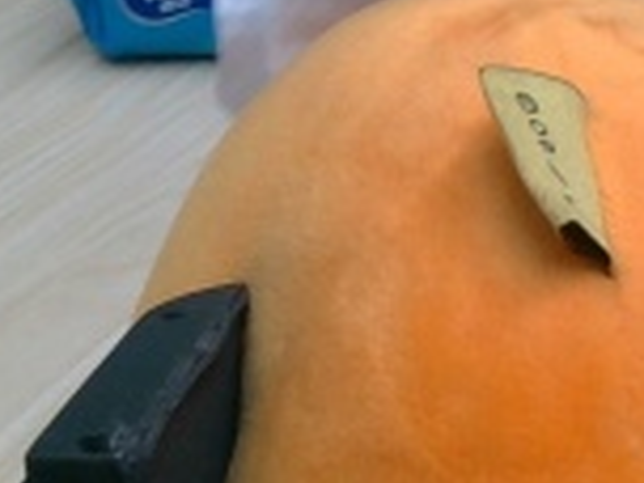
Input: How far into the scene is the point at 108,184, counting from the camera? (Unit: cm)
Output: Roughly 28.4 centimetres from the viewpoint.
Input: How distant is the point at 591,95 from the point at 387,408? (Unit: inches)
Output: Just about 1.4 inches.
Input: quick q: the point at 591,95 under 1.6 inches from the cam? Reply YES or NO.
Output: NO
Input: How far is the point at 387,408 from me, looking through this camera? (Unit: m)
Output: I'd say 0.074 metres.
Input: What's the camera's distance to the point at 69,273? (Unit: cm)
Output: It's roughly 25.1 centimetres from the lens.
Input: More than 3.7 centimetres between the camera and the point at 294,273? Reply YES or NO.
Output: YES
